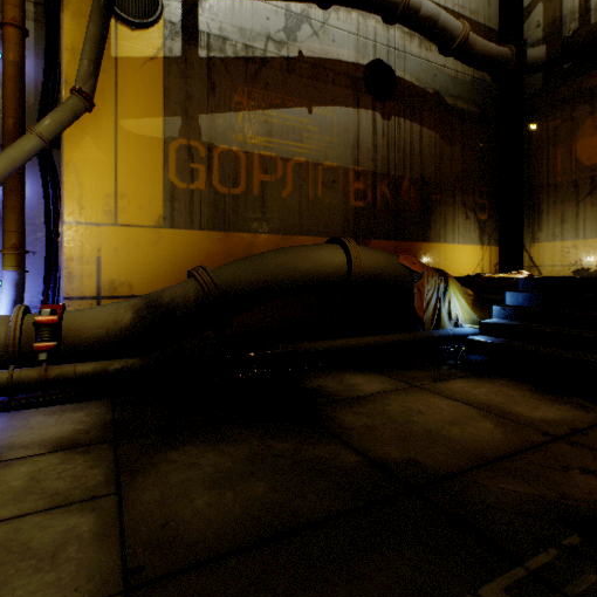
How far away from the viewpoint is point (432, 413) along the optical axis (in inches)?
134

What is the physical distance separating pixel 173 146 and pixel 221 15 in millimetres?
2420

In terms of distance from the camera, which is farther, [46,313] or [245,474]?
[46,313]

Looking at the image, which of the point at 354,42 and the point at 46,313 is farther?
the point at 354,42

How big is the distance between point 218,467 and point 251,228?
4.54 meters

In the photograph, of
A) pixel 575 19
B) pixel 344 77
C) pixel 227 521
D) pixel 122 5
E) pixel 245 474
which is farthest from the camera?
pixel 575 19

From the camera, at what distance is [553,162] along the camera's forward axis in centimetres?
835

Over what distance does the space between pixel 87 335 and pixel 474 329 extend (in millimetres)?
5996

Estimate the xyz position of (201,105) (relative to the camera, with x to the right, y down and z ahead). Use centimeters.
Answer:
(-156, -313, 588)

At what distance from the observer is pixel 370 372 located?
4812 millimetres

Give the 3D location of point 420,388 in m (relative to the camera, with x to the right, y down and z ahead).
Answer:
(1.35, 0.97, 4.18)

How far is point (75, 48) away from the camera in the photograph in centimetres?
504

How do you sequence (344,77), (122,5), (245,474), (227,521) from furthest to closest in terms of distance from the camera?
(344,77), (122,5), (245,474), (227,521)

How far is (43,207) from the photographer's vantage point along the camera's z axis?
212 inches

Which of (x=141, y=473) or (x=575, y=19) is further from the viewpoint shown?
(x=575, y=19)

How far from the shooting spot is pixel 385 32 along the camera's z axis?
7.47 m

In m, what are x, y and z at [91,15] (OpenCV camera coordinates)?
(-2.75, -3.78, 4.76)

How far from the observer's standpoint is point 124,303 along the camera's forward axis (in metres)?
4.59

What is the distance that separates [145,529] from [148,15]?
6.58 meters

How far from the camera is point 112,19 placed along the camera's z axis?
5.22 meters

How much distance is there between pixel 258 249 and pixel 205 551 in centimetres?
513

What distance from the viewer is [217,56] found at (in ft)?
19.5

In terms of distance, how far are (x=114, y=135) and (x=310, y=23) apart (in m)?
4.22
